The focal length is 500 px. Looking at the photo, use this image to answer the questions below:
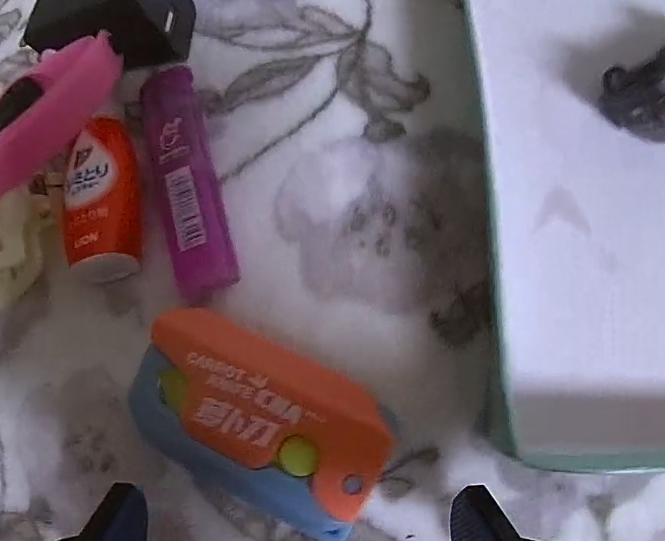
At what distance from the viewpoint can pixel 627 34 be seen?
0.484 feet

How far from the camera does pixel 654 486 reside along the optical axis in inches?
4.55

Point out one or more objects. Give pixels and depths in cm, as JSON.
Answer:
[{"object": "orange-and-blue carrot knife toy", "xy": [261, 418], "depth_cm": 11.3}]

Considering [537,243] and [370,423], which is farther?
[537,243]

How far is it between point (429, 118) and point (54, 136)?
112 millimetres

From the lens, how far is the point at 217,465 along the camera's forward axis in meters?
0.11

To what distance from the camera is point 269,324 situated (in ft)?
0.46

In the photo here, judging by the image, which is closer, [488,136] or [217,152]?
[488,136]

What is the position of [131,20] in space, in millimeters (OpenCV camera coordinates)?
(-64, -87, 141)

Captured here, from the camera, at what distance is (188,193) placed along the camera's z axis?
0.464 ft

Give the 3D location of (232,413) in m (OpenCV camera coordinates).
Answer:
(-0.024, 0.034, 0.114)

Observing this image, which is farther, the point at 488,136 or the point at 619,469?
the point at 488,136

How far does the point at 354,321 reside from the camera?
13.8cm

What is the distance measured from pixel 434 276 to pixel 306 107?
68mm

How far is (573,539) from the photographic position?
0.12 meters

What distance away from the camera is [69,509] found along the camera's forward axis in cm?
13.4

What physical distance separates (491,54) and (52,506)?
8.41 inches

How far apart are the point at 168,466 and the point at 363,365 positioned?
0.07 metres
